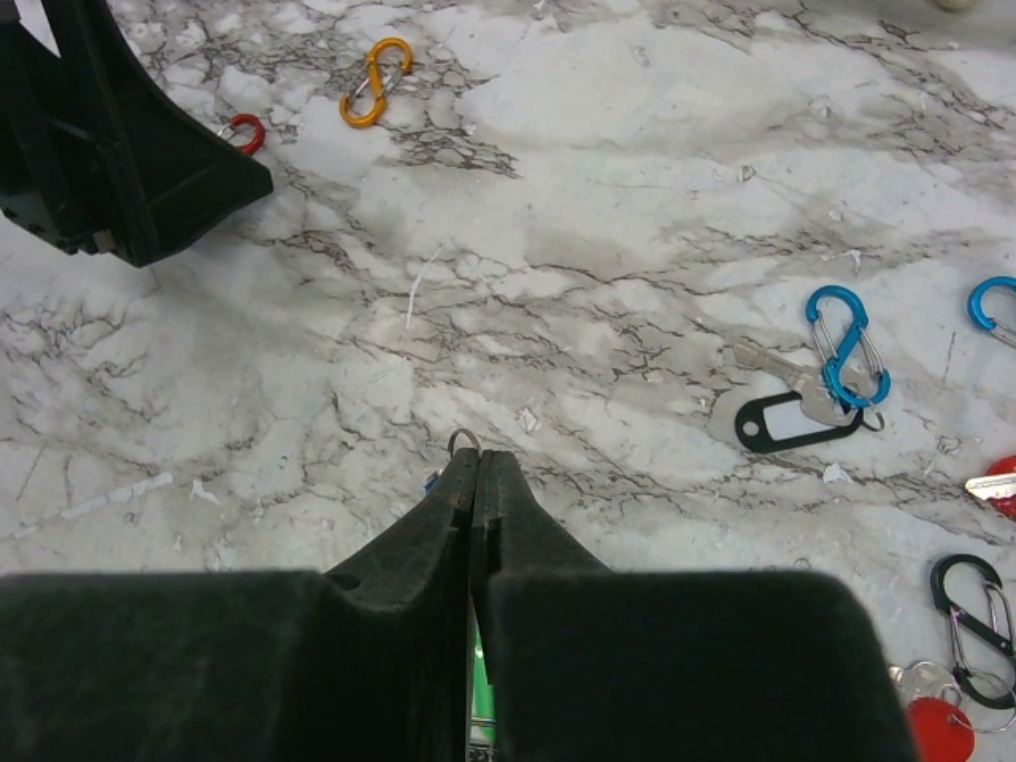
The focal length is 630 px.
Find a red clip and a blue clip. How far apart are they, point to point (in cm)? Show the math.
Red clip: at (238, 119), depth ≈ 33.3 cm
Blue clip: at (834, 357), depth ≈ 24.3 cm
Difference in the image plane ≈ 30.3 cm
Depth difference = 33.3 - 24.3 = 9.0 cm
Straight-line distance = √(difference in the image plane² + depth difference²) = √(30.3² + 9.0²) = 31.6 cm
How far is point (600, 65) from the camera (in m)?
0.299
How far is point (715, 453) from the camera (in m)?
0.251
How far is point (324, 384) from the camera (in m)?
0.291
